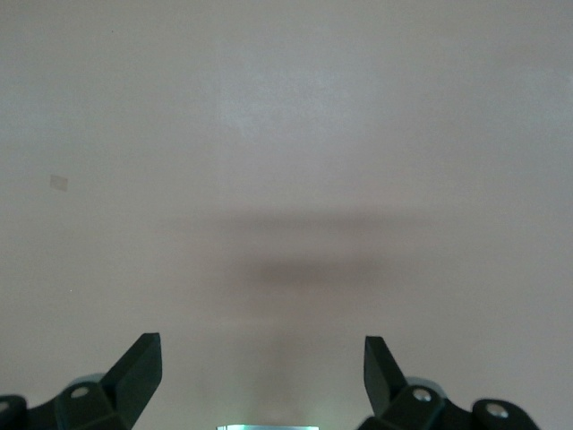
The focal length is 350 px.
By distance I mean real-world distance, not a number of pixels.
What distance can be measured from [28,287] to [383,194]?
650mm

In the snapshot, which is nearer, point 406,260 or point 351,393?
point 406,260

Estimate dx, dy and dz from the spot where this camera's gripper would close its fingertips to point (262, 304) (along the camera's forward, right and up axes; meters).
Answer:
(0.452, -0.035, -0.096)

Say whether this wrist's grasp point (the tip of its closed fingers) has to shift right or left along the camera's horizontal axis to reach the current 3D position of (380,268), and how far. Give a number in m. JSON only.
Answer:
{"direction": "right", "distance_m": 0.170}

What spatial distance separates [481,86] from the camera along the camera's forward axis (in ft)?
1.763

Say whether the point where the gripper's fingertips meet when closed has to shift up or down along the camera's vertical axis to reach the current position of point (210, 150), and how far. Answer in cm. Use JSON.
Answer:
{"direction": "up", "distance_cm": 16.8}

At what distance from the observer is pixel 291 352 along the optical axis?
63.3 cm

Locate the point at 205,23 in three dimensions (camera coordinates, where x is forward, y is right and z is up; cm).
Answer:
(52.8, -12.8, 29.6)

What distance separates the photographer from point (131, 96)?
552mm

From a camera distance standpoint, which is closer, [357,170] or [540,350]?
[357,170]

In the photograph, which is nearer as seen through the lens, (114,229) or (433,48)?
(433,48)

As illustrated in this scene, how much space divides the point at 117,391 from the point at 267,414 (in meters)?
0.634

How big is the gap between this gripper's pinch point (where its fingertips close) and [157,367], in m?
0.049

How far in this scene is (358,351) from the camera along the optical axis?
630 mm

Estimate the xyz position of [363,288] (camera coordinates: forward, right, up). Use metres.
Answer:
(0.606, 0.132, -0.127)

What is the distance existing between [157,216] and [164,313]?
0.180 m

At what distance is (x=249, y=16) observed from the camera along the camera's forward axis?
525 millimetres

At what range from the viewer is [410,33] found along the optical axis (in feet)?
1.721

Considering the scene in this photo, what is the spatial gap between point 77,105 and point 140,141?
11.5 cm

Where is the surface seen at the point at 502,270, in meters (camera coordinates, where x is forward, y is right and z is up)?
(0.594, 0.370, -0.094)

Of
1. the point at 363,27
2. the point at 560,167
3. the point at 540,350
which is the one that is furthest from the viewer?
the point at 540,350

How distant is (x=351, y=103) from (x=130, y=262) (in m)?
0.462

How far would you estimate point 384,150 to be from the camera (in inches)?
22.05

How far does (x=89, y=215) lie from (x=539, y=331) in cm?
81.8

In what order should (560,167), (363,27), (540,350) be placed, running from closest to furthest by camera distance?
(363,27) < (560,167) < (540,350)

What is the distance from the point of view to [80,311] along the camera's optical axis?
2.056 feet

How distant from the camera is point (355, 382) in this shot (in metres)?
0.642
